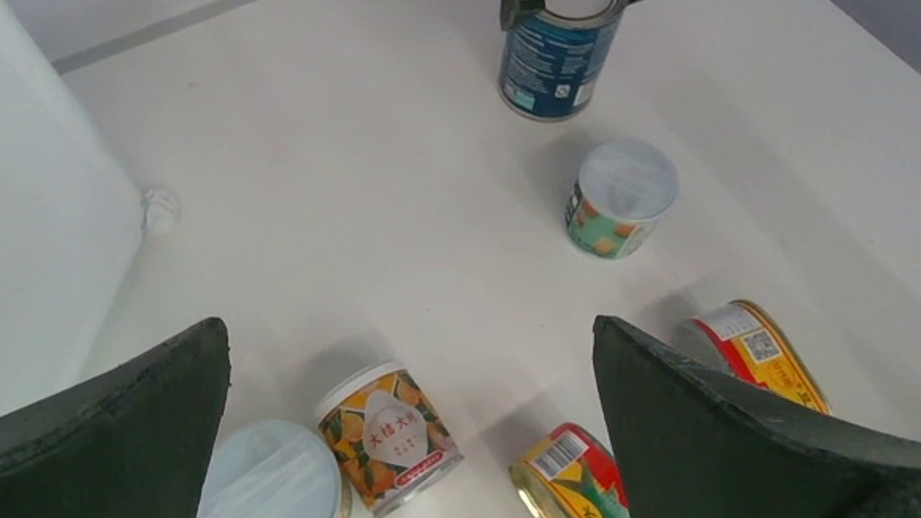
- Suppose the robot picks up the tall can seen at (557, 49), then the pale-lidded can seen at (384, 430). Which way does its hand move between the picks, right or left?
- Left.
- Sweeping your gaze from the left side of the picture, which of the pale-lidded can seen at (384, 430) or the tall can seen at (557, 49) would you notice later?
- The tall can.
